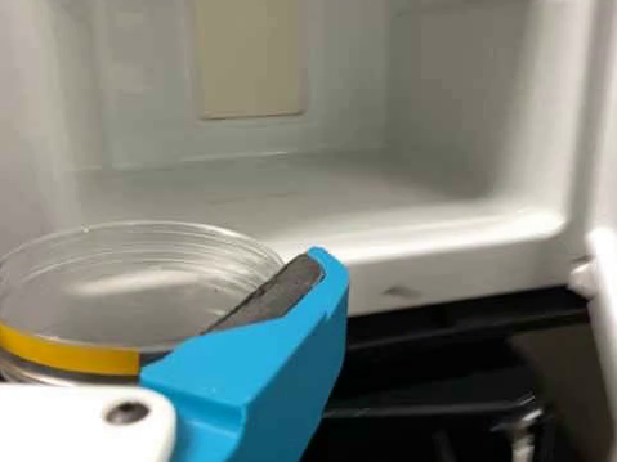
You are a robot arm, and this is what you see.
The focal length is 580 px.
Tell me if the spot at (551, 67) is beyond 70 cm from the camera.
no

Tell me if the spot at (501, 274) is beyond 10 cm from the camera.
yes

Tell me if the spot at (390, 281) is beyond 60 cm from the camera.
no

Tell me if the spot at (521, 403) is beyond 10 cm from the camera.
yes

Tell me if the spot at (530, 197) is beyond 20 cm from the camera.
yes

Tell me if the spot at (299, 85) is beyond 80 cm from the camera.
no

